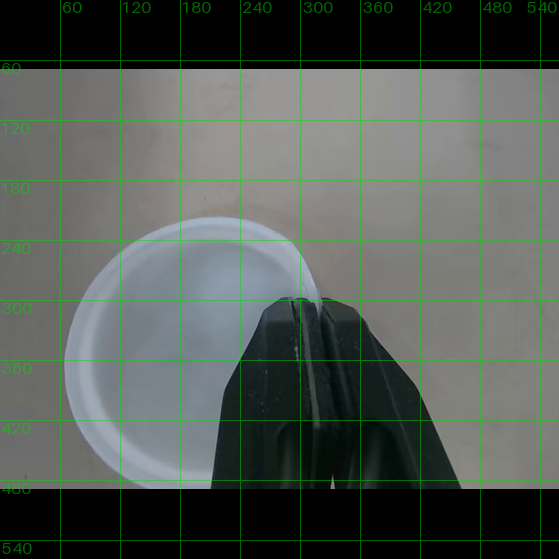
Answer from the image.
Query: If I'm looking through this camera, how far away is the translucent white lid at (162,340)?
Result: Approx. 0.103 m
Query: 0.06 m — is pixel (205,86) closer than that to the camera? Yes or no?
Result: No
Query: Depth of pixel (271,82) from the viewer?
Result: Approx. 0.124 m
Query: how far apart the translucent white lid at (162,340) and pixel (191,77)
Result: Approx. 0.091 m
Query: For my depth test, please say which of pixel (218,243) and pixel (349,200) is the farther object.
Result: Pixel (349,200)
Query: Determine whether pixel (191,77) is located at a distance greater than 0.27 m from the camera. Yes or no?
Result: No
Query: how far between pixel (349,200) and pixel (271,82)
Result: Approx. 0.051 m
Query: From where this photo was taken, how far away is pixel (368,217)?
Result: Approx. 0.116 m
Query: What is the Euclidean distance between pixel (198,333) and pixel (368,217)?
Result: Approx. 0.065 m
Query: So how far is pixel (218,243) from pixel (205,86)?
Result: Approx. 0.066 m
